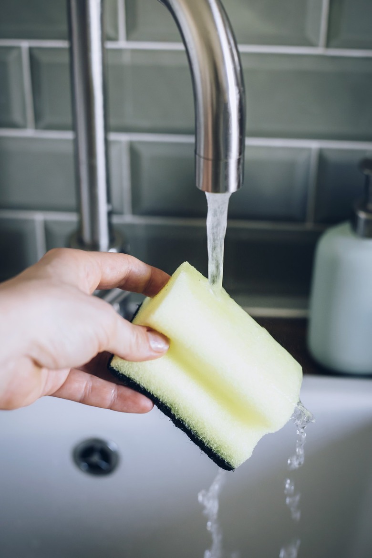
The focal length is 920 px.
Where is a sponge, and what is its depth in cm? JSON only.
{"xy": [213, 368], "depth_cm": 50.6}
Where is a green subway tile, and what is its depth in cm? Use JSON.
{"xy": [251, 202], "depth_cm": 69.0}
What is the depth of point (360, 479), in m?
0.62
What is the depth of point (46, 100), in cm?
67.0
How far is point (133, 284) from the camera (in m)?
0.56
